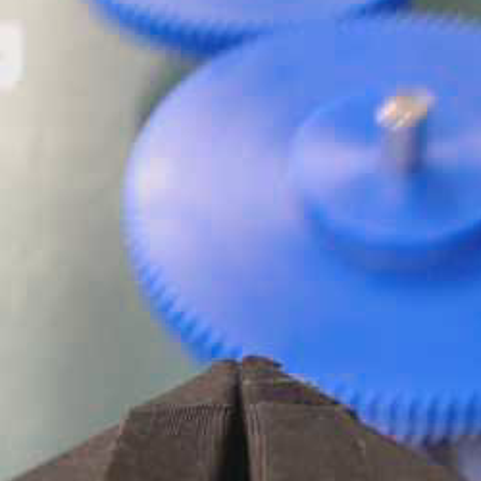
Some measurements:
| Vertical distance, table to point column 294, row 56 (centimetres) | 5.5 |
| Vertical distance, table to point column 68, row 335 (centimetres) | 0.0 |
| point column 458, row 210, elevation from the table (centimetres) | 6.2 |
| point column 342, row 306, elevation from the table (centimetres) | 5.2 |
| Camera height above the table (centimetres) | 29.7 |
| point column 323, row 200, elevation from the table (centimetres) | 6.2 |
